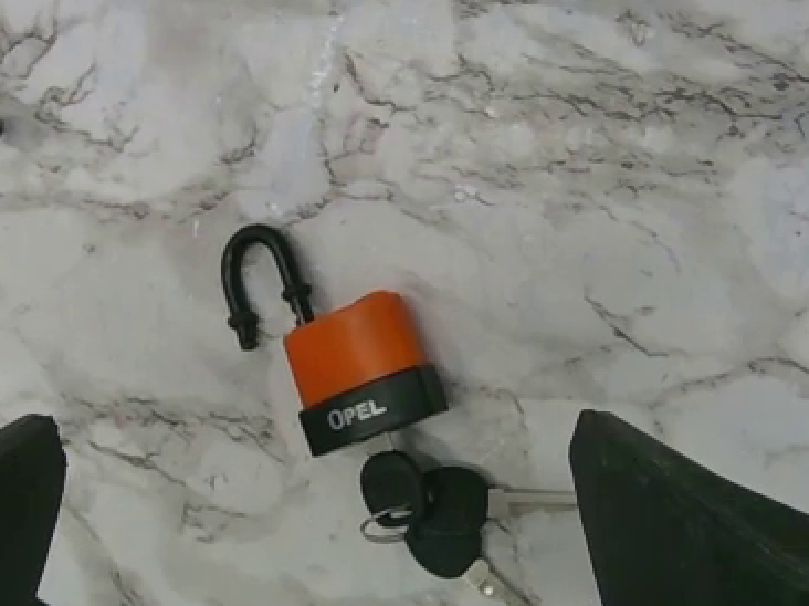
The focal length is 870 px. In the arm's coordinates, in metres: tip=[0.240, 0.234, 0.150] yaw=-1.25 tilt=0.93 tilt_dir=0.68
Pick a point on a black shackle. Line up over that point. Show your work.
Black shackle: at (244, 321)
Where the gripper would land: (519, 373)
Error right in the picture ~ -0.096 m
Error up in the picture ~ 0.016 m
Picture right, in the arm's axes = (cos(yaw), sin(yaw)) = (cos(-1.25), sin(-1.25)) = (0.315, -0.949)
Picture up, in the arm's axes = (-sin(yaw), cos(yaw)) = (0.949, 0.315)
Move = error right * picture right + error up * picture up = -0.096 * (0.315, -0.949) + 0.016 * (0.949, 0.315) = (-0.015, 0.096) m
Target = tip + move = (0.240, 0.234) + (-0.015, 0.096) = (0.225, 0.330) m
Length of the move = sqrt((-0.015)**2 + 0.096**2) = 0.097 m
Already lined up (within 0.02 m)? 0.097 >= 0.02, so no
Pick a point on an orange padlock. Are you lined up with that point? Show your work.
Orange padlock: at (368, 381)
Where the gripper would land: (519, 373)
Error right in the picture ~ -0.042 m
Error up in the picture ~ -0.002 m
Picture right, in the arm's axes = (cos(yaw), sin(yaw)) = (cos(-1.25), sin(-1.25)) = (0.315, -0.949)
Picture up, in the arm's axes = (-sin(yaw), cos(yaw)) = (0.949, 0.315)
Move = error right * picture right + error up * picture up = -0.042 * (0.315, -0.949) + (-0.002) * (0.949, 0.315) = (-0.015, 0.039) m
Target = tip + move = (0.240, 0.234) + (-0.015, 0.039) = (0.225, 0.273) m
Length of the move = sqrt((-0.015)**2 + 0.039**2) = 0.042 m
Lined up (within 0.02 m)? 0.042 >= 0.02, so no
